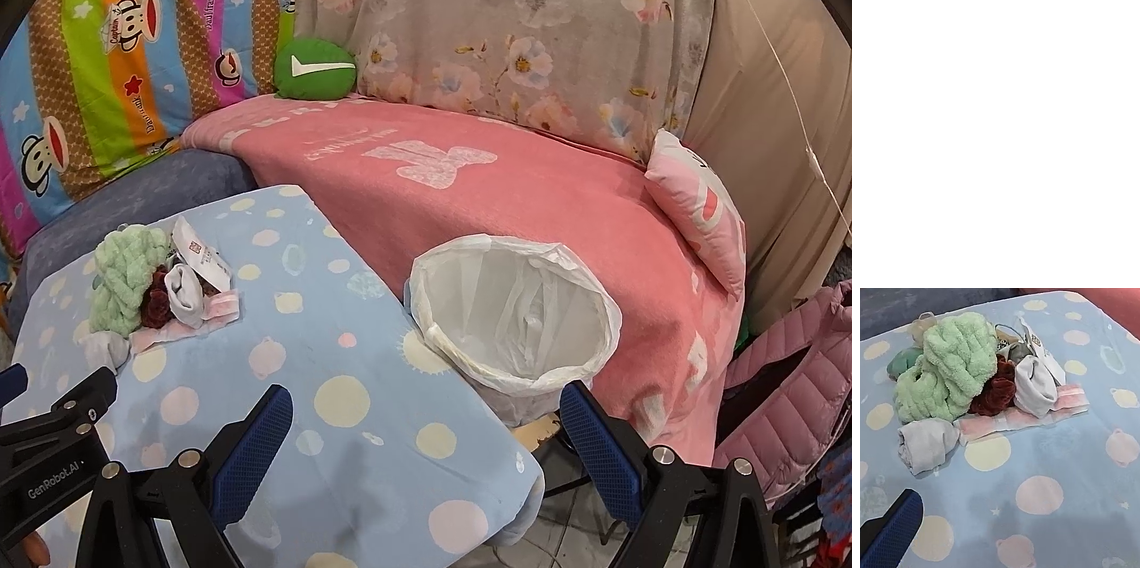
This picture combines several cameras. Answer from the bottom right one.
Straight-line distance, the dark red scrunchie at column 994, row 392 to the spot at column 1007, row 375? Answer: ~2.6 centimetres
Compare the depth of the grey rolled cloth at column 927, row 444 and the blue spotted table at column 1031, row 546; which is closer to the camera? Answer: the blue spotted table
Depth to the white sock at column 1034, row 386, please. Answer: ~30.5 centimetres
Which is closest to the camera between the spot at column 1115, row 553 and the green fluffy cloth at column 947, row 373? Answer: the spot at column 1115, row 553
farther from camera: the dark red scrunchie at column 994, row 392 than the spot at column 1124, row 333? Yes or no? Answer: no
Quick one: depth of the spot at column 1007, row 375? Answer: ~31.4 centimetres
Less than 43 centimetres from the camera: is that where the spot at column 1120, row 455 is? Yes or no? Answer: yes
